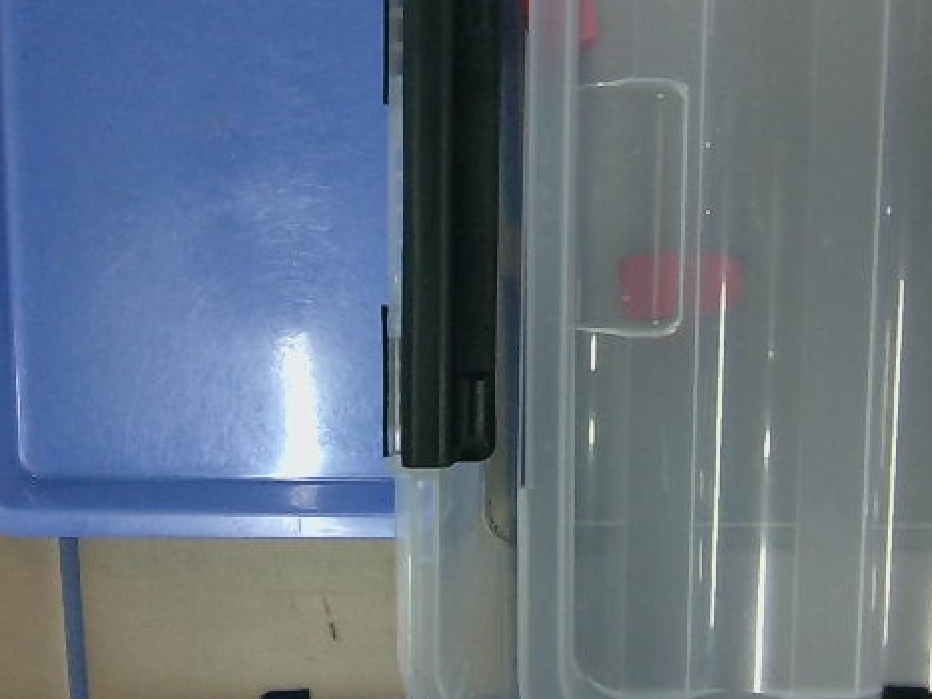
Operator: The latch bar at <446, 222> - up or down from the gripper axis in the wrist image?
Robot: Up
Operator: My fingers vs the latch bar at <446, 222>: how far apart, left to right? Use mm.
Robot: 40 mm to the left
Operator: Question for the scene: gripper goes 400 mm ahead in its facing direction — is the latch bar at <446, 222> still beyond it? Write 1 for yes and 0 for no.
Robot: 0
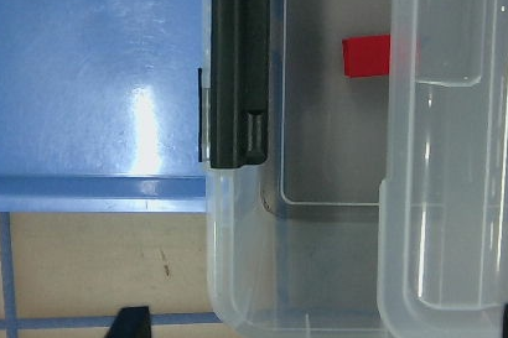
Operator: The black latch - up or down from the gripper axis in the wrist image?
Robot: Up
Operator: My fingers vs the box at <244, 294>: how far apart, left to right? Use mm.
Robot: 37 mm to the left
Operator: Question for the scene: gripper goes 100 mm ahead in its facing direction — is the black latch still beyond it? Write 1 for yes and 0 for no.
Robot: 1
